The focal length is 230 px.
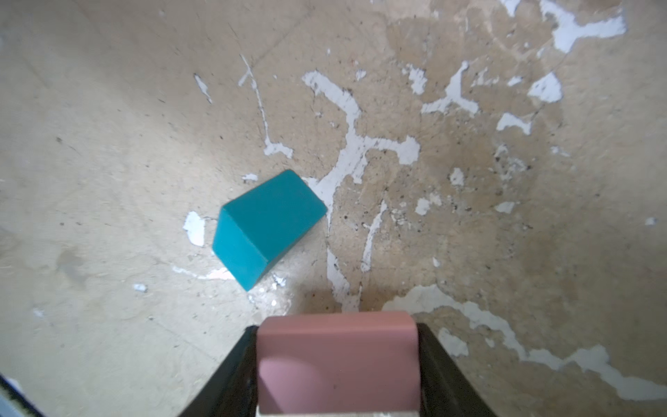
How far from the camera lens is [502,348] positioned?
0.112 meters

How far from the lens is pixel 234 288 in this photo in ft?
0.405

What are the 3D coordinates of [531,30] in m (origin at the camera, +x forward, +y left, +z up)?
(0.118, -0.100, 0.083)

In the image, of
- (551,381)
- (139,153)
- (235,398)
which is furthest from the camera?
(139,153)

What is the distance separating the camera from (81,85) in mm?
135

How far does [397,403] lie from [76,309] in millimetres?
171

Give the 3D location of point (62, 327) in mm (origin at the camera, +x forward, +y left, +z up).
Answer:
(130, 150, -62)

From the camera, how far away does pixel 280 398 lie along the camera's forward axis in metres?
0.084

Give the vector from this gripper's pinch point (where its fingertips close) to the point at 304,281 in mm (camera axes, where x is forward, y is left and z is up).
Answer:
(26, 14, 15)

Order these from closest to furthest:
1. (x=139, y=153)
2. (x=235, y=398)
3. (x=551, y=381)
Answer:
(x=235, y=398), (x=551, y=381), (x=139, y=153)

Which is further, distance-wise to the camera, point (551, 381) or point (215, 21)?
point (215, 21)

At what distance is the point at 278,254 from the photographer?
96 millimetres

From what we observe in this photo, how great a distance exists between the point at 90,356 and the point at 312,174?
152mm

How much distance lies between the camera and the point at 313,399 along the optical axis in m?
0.084

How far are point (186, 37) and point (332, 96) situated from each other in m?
0.089

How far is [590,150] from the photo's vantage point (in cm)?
11.3

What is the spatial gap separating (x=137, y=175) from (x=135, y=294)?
0.061 meters

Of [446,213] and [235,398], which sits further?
[446,213]

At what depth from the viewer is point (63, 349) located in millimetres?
129

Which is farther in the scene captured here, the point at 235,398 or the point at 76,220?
the point at 76,220

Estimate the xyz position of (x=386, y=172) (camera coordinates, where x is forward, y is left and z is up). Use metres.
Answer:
(0.120, -0.028, 0.017)

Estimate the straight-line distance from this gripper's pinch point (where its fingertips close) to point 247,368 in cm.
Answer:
3.1

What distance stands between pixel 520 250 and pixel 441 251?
0.123 feet

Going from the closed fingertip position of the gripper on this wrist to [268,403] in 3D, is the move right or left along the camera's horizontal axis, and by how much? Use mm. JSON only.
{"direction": "left", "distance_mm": 22}

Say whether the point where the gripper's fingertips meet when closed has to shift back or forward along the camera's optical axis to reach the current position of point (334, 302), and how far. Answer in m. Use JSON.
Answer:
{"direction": "forward", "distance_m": 0.025}

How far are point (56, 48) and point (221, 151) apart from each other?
118mm

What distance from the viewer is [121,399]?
125mm
